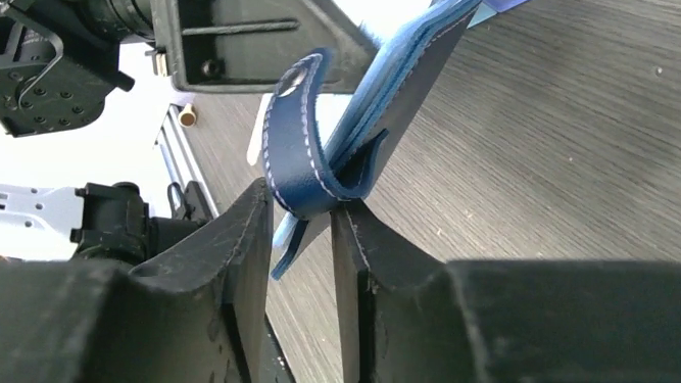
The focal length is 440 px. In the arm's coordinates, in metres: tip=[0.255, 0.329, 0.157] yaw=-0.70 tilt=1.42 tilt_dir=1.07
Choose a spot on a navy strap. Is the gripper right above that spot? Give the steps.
Navy strap: pixel (298, 149)
Spot straight below the gripper: (521, 243)
Error right in the picture ≈ 0.033 m (measured parallel to the ground, though from here the point appears left of the landing spot)
Error up in the picture ≈ -0.004 m
Picture right, in the arm's axes = (cos(yaw), sin(yaw)) = (cos(-0.70), sin(-0.70)) = (0.765, -0.644)
Picture up, in the arm's axes = (-sin(yaw), cos(yaw)) = (0.644, 0.765)
Move = error right * picture right + error up * picture up = 0.033 * (0.765, -0.644) + (-0.004) * (0.644, 0.765) = (0.023, -0.024) m
New position = tip + move = (0.255, 0.329) + (0.023, -0.024) = (0.278, 0.305) m
Length of the move = sqrt(0.023^2 + (-0.024)^2) = 0.033 m
Lined up (within 0.02 m)? 0.033 >= 0.02, so no
